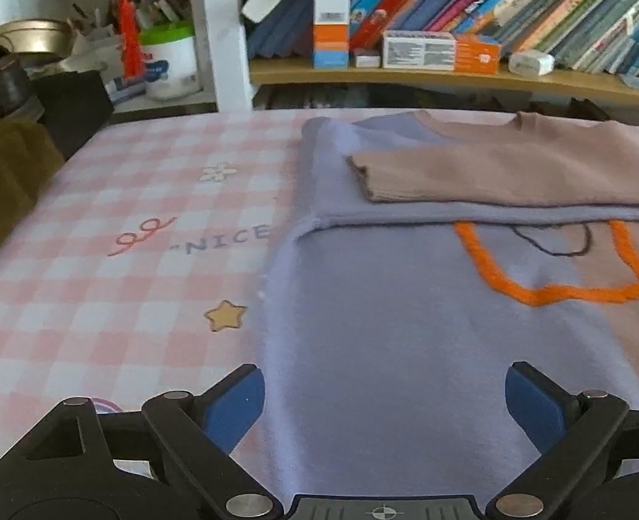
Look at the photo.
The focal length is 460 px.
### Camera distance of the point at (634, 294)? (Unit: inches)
9.9 in

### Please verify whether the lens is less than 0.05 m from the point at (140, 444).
no

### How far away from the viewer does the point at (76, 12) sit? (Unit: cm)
64.1 cm

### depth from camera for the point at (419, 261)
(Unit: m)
0.293 m

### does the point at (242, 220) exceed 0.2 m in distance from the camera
yes

